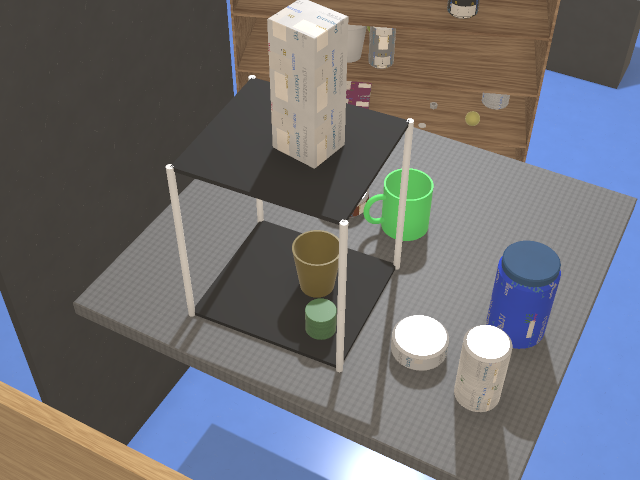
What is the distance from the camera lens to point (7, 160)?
1354mm

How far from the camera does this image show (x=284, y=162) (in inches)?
46.23

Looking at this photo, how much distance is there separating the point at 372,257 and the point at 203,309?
294 mm

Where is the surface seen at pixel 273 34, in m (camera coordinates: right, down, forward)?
(-0.057, -0.250, 1.066)

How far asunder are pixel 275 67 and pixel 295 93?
1.60 inches

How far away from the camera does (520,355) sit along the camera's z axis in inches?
52.06

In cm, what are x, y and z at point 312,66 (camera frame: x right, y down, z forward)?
(-0.9, -20.9, 105.4)

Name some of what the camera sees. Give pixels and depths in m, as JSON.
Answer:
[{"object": "box", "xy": [308, 80], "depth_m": 1.073}, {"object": "can", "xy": [482, 368], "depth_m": 1.175}]

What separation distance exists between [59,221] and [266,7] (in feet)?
2.99

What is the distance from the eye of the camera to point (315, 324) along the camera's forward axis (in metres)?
1.31

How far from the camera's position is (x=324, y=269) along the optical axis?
52.61 inches

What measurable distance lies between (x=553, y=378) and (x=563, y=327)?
10.3 cm

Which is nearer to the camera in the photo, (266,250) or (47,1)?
(47,1)

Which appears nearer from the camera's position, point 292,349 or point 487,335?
point 487,335

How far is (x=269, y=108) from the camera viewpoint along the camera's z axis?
1.26m

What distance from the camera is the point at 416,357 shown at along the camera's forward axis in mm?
1278

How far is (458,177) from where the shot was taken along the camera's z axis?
1.61 meters

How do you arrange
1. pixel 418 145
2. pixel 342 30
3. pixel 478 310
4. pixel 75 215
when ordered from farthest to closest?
pixel 418 145 > pixel 75 215 > pixel 478 310 > pixel 342 30
